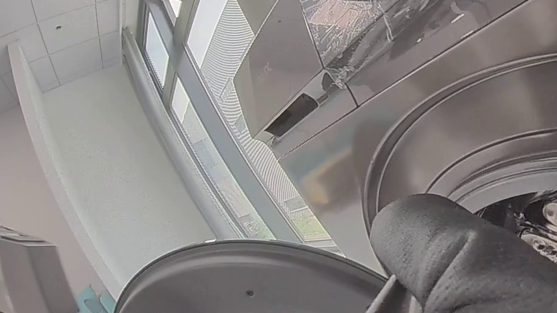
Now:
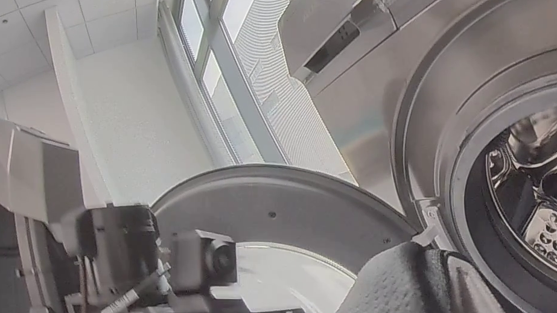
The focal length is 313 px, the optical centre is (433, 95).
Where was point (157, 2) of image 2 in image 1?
[120, 29]
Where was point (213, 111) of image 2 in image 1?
[183, 137]
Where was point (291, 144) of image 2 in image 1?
[267, 172]
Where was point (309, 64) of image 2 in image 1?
[270, 128]
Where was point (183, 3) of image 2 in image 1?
[147, 29]
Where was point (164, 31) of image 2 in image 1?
[129, 58]
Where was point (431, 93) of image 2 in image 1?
[400, 168]
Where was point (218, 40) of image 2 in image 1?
[184, 66]
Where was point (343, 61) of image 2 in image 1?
[304, 131]
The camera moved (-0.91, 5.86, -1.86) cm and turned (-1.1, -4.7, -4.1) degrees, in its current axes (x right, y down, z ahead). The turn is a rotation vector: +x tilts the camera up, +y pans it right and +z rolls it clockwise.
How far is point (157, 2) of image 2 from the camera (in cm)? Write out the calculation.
Same point in image 1: (120, 29)
Lens distortion: too large to triangulate
Depth: about 273.3 cm
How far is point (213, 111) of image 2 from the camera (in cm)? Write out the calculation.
Same point in image 1: (183, 137)
Lens distortion: too large to triangulate
Depth: about 315.4 cm
